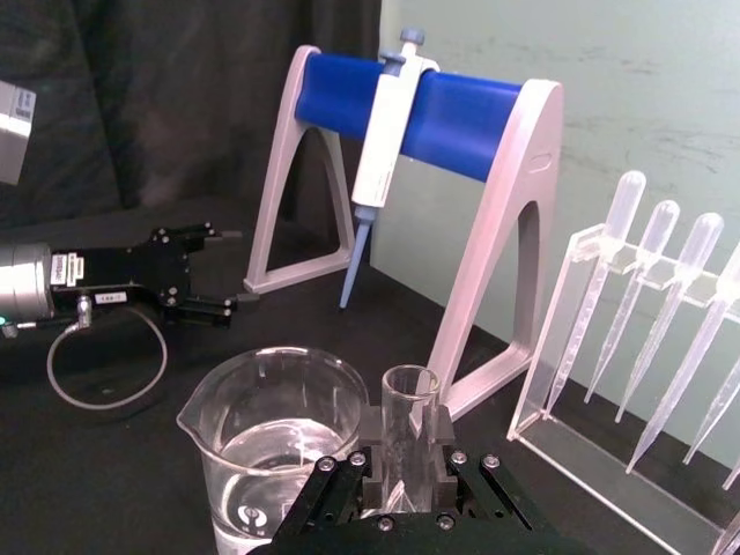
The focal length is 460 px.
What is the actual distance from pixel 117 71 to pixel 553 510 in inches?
29.94

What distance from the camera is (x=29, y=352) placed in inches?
17.07

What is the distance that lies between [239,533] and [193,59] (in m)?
0.698

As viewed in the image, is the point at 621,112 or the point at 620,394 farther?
the point at 620,394

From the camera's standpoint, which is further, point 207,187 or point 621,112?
point 207,187

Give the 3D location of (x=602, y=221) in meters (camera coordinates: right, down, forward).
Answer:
(0.352, -0.086, 0.682)

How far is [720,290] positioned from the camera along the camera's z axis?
25.8 cm

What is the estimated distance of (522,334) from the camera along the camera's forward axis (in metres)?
0.456

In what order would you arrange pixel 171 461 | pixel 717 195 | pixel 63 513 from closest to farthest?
pixel 63 513, pixel 171 461, pixel 717 195

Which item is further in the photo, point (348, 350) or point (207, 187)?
point (207, 187)

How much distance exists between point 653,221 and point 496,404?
0.220 metres

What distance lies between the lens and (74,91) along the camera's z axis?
63.2 centimetres

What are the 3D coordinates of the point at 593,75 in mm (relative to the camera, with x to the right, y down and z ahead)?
(313, -283, 630)

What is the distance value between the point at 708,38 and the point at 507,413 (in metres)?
0.504

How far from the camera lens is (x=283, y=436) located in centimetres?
29.3

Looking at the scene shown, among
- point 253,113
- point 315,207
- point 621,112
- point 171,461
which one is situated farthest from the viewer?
point 315,207

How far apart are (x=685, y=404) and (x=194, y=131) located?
0.886m

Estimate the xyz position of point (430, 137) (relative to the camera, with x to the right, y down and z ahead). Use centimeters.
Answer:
(4.9, -11.3, 36.2)

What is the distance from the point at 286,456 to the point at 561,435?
0.239m

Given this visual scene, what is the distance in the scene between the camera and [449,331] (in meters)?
0.351

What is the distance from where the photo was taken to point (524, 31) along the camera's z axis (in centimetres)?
67.7

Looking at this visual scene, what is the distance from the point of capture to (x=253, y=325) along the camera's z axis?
1.666 ft

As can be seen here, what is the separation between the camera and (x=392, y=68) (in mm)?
346
